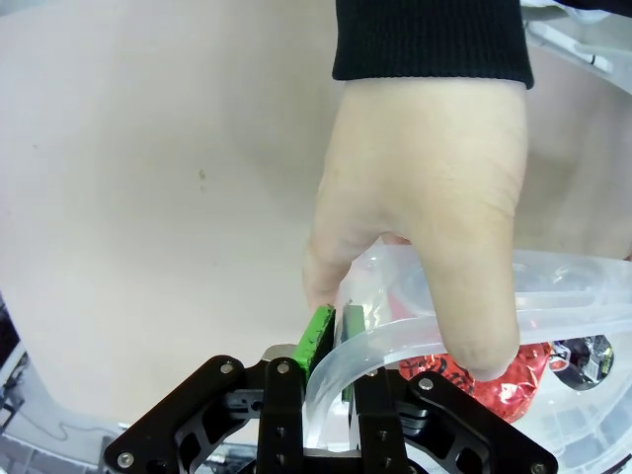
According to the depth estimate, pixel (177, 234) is 33.0 cm from the camera.
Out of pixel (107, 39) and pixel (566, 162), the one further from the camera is pixel (566, 162).
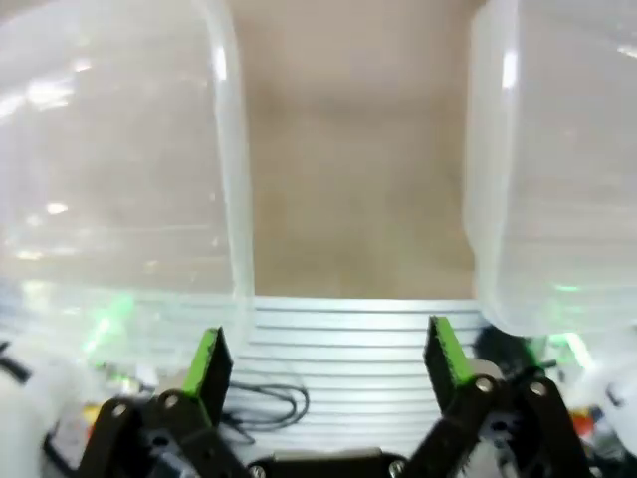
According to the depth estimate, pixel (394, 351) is 48.6 cm from the camera.
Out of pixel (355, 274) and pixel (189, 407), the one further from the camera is pixel (355, 274).
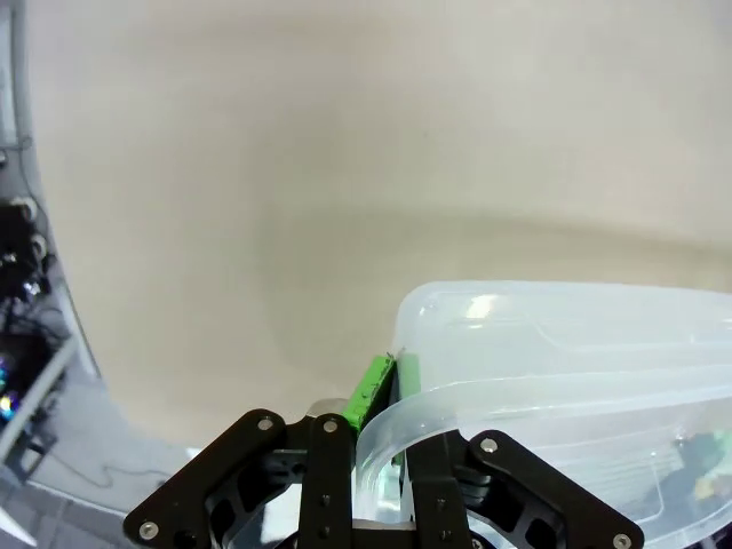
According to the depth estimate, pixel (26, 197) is 104.8 cm from the camera.
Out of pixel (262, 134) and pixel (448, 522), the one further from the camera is pixel (262, 134).
